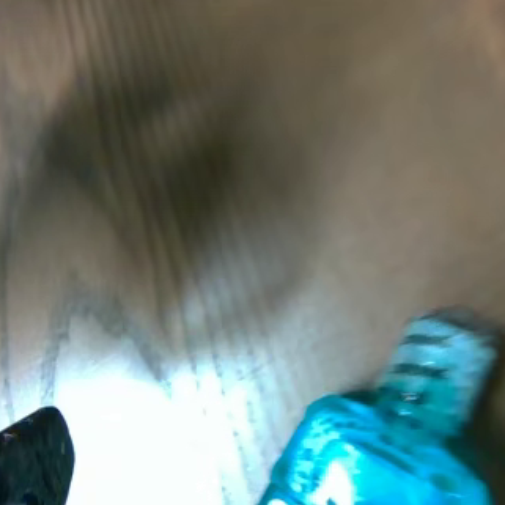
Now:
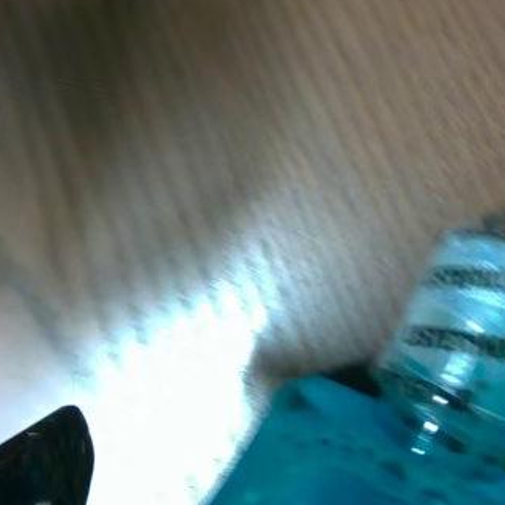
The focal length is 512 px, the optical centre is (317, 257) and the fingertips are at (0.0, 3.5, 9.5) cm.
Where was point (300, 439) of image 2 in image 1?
[336, 421]
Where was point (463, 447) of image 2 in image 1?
[419, 426]
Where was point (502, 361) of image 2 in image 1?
[439, 380]
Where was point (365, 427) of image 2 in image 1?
[370, 416]
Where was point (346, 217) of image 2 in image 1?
[355, 306]
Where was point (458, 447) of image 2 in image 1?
[416, 426]
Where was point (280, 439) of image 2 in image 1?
[325, 421]
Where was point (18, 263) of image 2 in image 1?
[134, 322]
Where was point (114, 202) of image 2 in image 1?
[206, 286]
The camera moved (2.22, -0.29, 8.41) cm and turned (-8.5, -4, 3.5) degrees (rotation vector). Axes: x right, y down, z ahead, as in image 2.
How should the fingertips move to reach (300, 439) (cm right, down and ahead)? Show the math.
In image 1: (336, 421)
Lens distortion: small
Corrected for the turn = (336, 421) rotated by (8.5, 4, -3.5) degrees = (378, 339)
Disparity in y = 339 − 439 = -100 px
Pixels from centre = 339 − 257 = 82 px
Depth = (focal length × move down − pixels from centre × move ahead) ÷ disparity = (512 × (-0.29) − 82 × 8.41) ÷ (-100) = (-148.48 − 689.62) ÷ (-100) = -838.1 ÷ (-100) = 8.4 cm
Right of the camera = (x − centre x) × depth ÷ focal length = (300 − 317) × 8.4 ÷ 512 = -0.3 cm
Down from the camera = (y − centre y) × depth ÷ focal length = (439 − 257) × 8.4 ÷ 512 = 3.0 cm
Offset = (right, down, depth) − fingertips = (-0.3, 3.0, 8.4) − (0.0, 3.5, 9.5) = (-0.3, -0.5, -1.1) cm
If I closed now, would that point be between the fingertips? yes
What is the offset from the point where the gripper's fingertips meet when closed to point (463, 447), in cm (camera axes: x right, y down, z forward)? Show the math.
In image 1: (419, 426)
Lens distortion: small
Corrected for the turn = (419, 426) rotated by (8.5, 4, -3.5) degrees = (460, 340)
Disparity in y = 340 − 447 = -107 px
Pixels from centre = 340 − 257 = 83 px
Depth = (focal length × move down − pixels from centre × move ahead) ÷ disparity = (512 × (-0.29) − 83 × 8.41) ÷ (-107) = (-148.48 − 698.03) ÷ (-107) = -846.51 ÷ (-107) = 7.9 cm
Right of the camera = (x − centre x) × depth ÷ focal length = (463 − 317) × 7.9 ÷ 512 = 2.3 cm
Down from the camera = (y − centre y) × depth ÷ focal length = (447 − 257) × 7.9 ÷ 512 = 2.9 cm
Offset = (right, down, depth) − fingertips = (2.3, 2.9, 7.9) − (0.0, 3.5, 9.5) = (2.3, -0.6, -1.6) cm
If I closed now, would that point be between the fingertips? maybe
